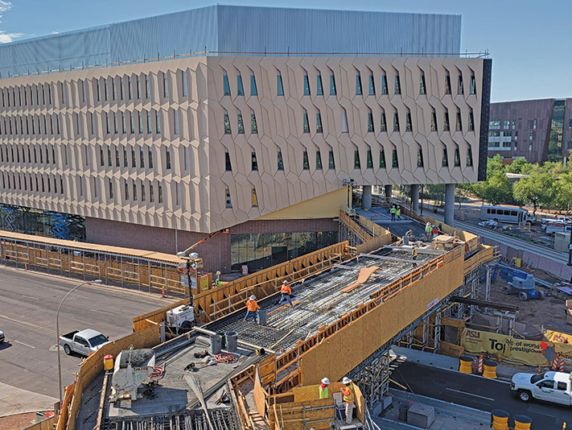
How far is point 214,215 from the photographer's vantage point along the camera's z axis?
48.8 m

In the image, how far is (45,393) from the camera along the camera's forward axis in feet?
85.8

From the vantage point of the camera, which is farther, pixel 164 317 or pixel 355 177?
pixel 355 177

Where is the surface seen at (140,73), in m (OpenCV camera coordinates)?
(-14.06, -13.63, 51.11)

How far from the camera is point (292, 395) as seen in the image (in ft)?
55.4

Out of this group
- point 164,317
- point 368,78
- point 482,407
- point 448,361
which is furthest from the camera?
point 368,78

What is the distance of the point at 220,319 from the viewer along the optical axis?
23.6m

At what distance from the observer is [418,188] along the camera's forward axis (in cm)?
6220

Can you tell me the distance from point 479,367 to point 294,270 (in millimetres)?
12117

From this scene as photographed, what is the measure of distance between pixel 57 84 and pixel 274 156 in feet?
87.1

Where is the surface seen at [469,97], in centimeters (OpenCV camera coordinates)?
(1791, -1154, 5326)

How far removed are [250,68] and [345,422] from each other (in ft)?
125

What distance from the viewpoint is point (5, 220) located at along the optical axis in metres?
70.7

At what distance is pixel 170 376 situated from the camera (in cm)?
1814

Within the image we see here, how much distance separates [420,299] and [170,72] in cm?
3227

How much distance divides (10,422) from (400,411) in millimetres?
17587

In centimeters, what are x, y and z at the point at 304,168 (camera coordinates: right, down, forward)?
(177, -448, 5196)

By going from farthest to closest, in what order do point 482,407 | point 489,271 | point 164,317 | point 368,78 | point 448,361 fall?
point 368,78 → point 489,271 → point 448,361 → point 482,407 → point 164,317

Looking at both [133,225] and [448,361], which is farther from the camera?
[133,225]

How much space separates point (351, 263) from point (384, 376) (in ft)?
28.9

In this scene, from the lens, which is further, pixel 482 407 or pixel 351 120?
pixel 351 120

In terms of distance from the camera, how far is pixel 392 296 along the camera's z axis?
24893mm

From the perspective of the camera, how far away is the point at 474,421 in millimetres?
25868
